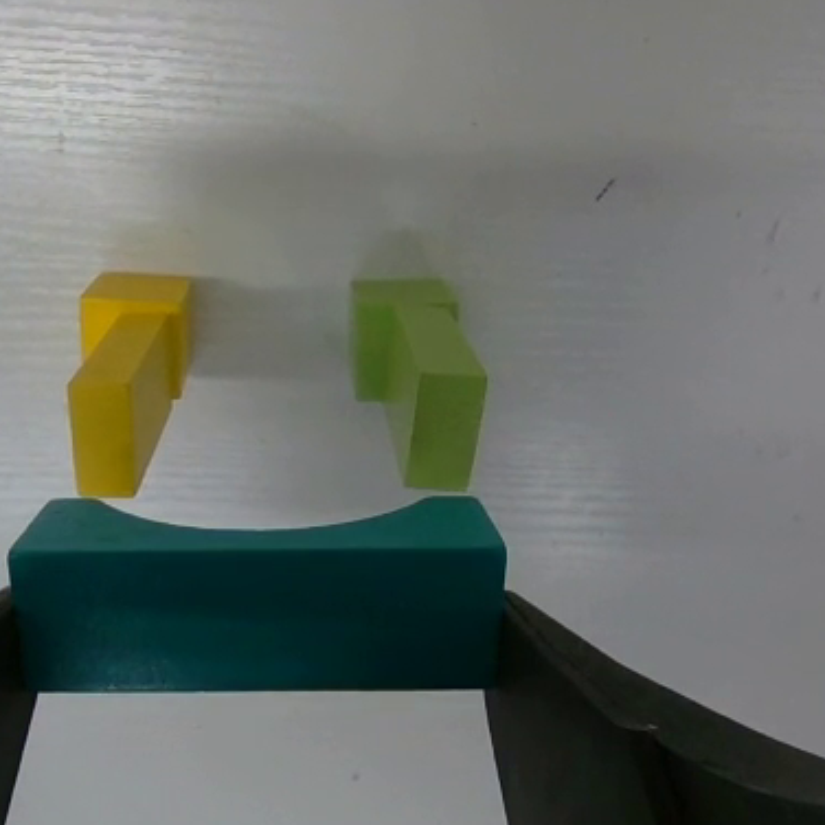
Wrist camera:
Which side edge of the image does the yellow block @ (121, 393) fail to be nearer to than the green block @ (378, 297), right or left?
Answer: Right
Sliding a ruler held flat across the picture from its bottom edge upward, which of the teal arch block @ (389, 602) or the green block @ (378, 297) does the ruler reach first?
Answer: The teal arch block
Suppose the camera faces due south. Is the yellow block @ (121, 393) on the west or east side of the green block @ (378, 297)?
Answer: East
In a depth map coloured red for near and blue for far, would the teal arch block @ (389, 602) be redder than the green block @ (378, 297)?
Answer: Yes
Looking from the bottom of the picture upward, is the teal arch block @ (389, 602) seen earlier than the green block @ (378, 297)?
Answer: Yes
